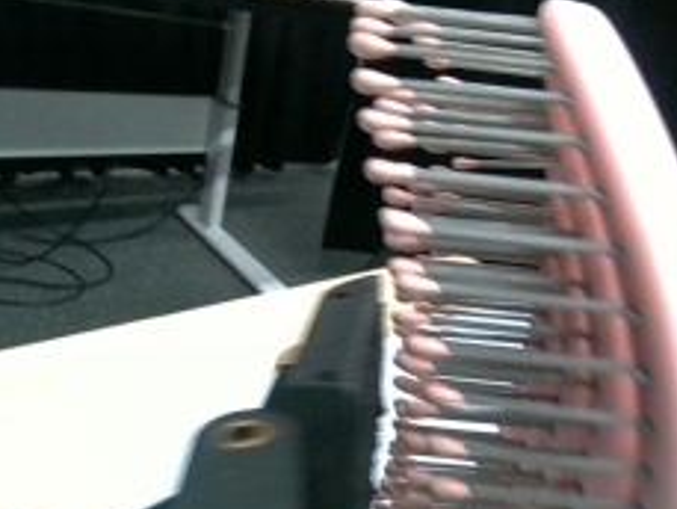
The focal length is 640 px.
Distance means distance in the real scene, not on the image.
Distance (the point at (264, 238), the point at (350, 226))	0.29 m
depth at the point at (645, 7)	1.14 m
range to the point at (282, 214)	2.03 m
